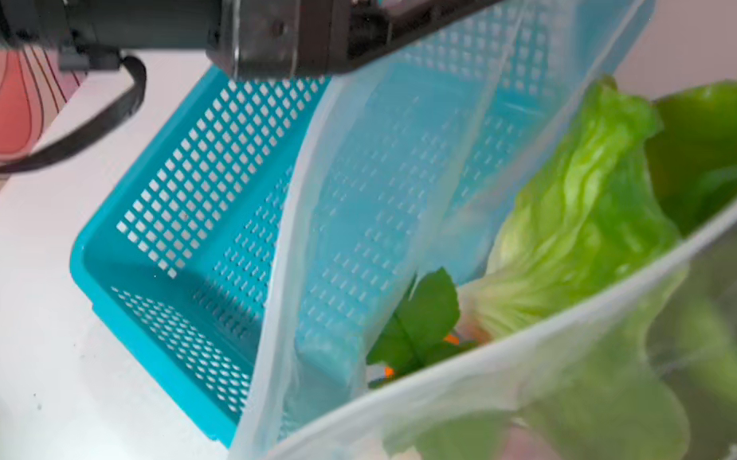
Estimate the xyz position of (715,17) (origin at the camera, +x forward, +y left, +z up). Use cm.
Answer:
(48.2, -23.4, 14.4)

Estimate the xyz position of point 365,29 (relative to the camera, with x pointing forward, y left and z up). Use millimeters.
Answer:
(144, 2, 49)

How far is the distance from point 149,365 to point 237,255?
165mm

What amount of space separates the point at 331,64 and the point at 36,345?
1.576 feet

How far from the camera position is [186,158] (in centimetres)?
43.7

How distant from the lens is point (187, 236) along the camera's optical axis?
18.01 inches

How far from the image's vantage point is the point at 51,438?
16.37 inches

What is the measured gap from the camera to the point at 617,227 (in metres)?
0.165

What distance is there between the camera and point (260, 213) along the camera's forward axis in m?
0.484

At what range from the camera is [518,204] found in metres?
0.224

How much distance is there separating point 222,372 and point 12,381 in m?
0.267

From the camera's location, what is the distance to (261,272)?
1.488 feet

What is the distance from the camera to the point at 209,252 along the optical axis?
0.473 m

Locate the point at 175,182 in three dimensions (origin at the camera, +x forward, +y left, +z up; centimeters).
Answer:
(43.4, 16.5, 3.8)

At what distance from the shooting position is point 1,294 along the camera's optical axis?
51.0 cm

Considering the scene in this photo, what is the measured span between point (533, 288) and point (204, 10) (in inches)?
5.25
